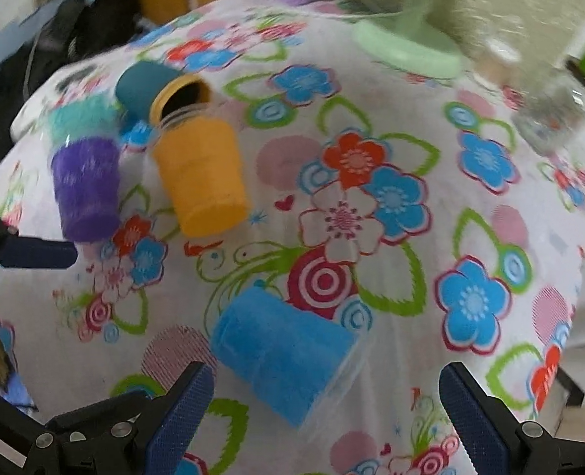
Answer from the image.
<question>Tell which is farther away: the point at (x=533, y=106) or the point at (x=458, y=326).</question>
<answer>The point at (x=533, y=106) is farther.</answer>
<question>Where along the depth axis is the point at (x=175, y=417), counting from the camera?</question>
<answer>3.1in.</answer>
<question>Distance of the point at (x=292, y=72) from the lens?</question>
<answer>Somewhere near 12.9in.</answer>
